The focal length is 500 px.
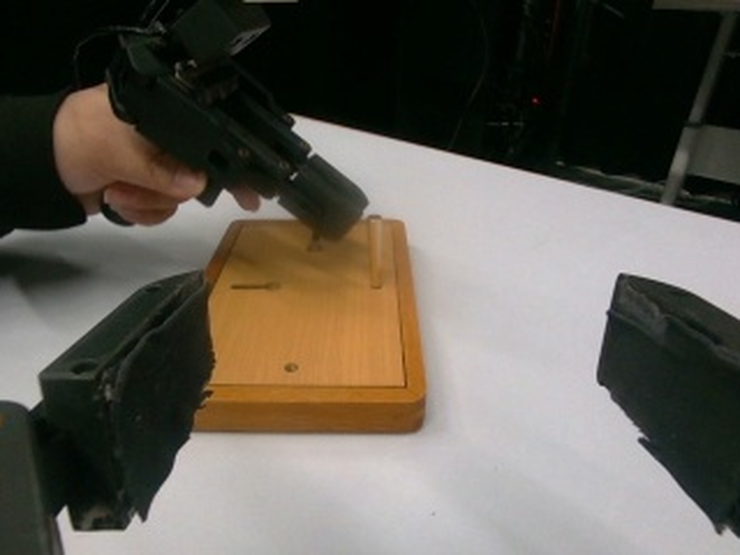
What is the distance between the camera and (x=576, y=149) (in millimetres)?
1819

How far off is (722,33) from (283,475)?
1.75 metres

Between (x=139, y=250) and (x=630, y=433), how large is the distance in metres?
0.32

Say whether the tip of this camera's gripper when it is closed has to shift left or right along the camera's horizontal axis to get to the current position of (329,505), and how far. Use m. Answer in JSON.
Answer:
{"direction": "left", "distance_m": 0.021}

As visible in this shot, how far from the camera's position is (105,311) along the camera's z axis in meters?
0.30

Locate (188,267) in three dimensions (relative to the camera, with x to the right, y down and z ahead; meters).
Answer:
(-0.124, -0.007, 0.339)

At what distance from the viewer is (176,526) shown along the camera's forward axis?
0.18 metres

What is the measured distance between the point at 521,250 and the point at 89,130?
277 mm

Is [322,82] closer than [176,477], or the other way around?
[176,477]

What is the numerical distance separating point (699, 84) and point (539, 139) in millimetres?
503

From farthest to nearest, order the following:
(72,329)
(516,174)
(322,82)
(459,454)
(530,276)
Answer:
1. (322,82)
2. (516,174)
3. (530,276)
4. (72,329)
5. (459,454)

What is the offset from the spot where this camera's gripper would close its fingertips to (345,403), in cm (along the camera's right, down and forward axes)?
(-1.6, 4.5, 9.3)

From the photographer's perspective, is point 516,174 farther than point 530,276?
Yes

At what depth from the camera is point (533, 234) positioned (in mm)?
381

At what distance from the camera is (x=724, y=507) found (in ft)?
0.23

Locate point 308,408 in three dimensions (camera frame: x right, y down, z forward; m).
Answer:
(-0.026, 0.054, 0.208)

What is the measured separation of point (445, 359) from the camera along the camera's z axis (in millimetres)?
261

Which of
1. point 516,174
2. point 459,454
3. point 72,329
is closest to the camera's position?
point 459,454

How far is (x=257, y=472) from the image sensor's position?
202 millimetres

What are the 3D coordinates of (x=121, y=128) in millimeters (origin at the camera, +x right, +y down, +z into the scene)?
(-123, -73, 243)

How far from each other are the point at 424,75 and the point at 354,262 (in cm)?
142.6

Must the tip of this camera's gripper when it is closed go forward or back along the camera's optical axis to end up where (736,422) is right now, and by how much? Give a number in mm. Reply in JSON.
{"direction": "back", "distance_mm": 46}

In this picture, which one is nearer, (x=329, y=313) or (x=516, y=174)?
(x=329, y=313)

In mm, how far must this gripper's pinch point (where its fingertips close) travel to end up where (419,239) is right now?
266

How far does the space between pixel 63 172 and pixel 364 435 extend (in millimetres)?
204

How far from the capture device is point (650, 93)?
165.4cm

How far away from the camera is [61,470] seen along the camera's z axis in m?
0.06
